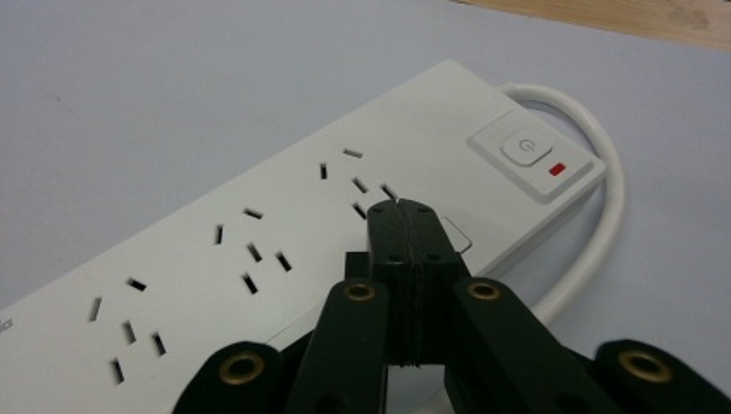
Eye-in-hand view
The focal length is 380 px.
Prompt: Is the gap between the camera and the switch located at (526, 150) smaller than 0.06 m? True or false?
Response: False.

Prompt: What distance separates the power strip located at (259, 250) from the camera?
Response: I'd estimate 0.127 m.

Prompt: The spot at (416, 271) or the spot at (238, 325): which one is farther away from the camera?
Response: I think the spot at (238, 325).

